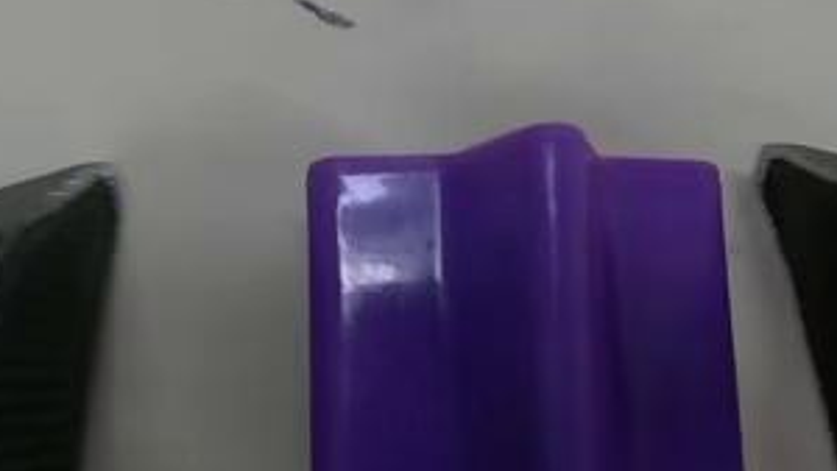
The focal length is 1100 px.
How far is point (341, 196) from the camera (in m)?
0.089
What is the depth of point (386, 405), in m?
0.083
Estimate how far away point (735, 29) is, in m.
0.113
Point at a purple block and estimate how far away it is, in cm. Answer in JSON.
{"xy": [520, 294], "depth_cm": 7.8}
